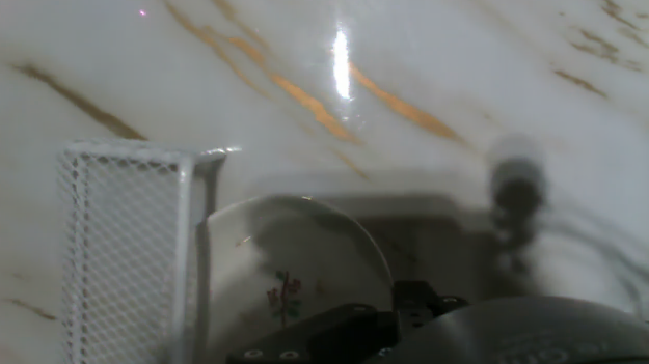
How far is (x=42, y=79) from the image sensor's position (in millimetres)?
211

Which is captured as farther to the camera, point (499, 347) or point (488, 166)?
point (488, 166)

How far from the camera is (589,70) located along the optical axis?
0.715ft

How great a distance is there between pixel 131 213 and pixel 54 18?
92 millimetres

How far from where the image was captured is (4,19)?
208mm

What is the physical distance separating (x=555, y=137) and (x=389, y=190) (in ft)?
0.267

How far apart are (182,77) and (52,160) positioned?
0.228ft

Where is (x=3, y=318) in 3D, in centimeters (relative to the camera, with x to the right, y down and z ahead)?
(-14.9, 6.4, 22.0)

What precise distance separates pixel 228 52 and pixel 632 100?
189mm

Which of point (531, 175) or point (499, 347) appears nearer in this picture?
point (499, 347)

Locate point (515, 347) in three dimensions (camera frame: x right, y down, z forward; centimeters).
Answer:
(3.2, 2.8, 8.0)

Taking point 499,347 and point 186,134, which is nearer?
point 499,347

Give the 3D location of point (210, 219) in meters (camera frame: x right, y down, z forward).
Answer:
(-0.053, 0.017, 0.219)

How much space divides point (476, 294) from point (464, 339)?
15.0 centimetres

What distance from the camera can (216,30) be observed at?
21.2 centimetres

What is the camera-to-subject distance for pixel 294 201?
0.701 feet

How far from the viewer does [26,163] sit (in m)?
0.214

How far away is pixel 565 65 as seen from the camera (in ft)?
0.713

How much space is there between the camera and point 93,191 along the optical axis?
0.215 metres

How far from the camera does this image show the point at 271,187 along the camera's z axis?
0.719 feet
